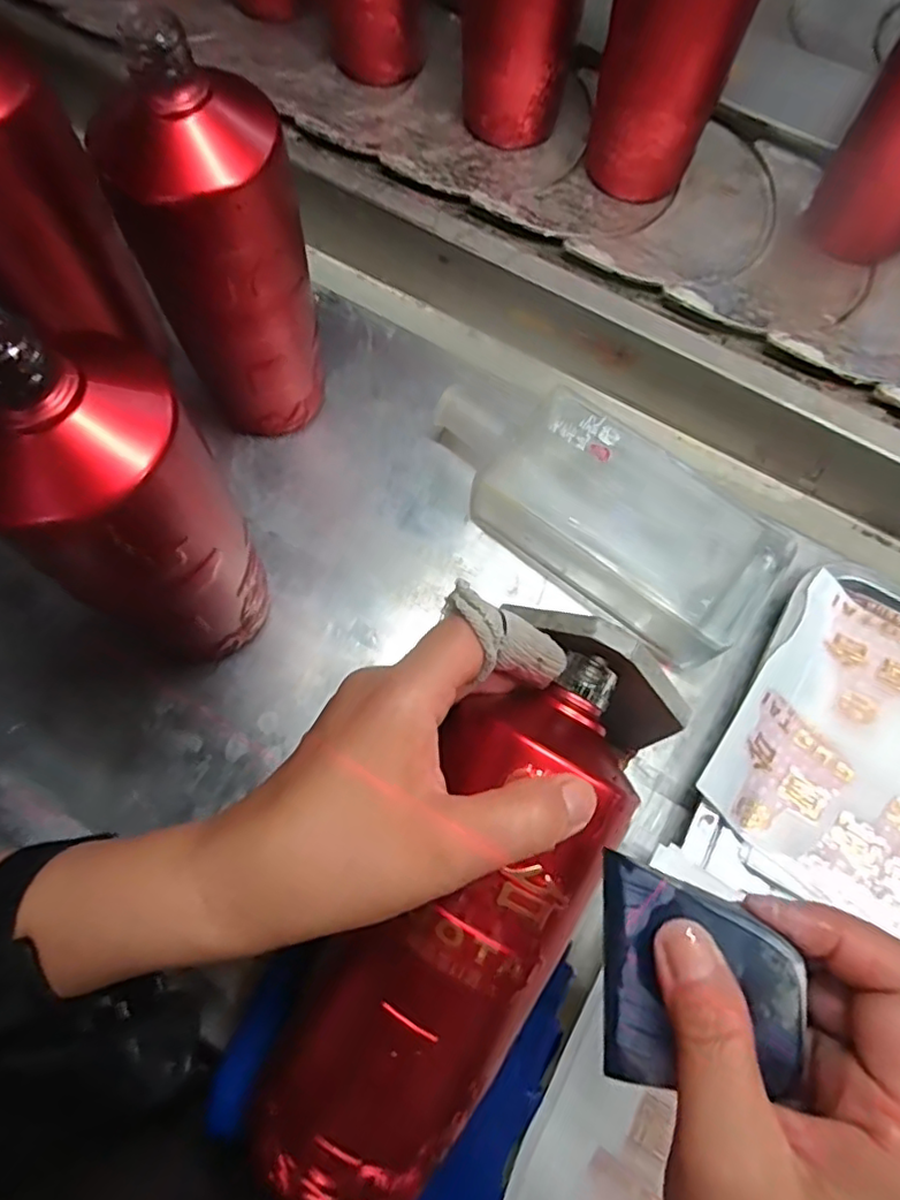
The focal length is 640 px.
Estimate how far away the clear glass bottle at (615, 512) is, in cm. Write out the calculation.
Edge pixels: (443, 395), (750, 617)
True size ≈ 23.1 cm
Size in the image = sqrt((750 - 443)^2 + (617 - 395)^2) = 379 px
Distance = focal length * true size / size in the image = 640 * 23.1 / 379 = 39.0 cm
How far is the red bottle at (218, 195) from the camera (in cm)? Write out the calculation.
Edge pixels: (130, 8), (308, 425)
True size ≈ 24.3 cm
Size in the image = sqrt((308 - 130)^2 + (425 - 8)^2) = 453 px
Distance = focal length * true size / size in the image = 640 * 24.3 / 453 = 34.3 cm
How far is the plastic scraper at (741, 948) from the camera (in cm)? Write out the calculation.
Edge pixels: (648, 865), (648, 1087)
True size ≈ 6.9 cm
Size in the image = 1087 - 865 = 222 px
Distance = focal length * true size / size in the image = 640 * 6.9 / 222 = 19.9 cm
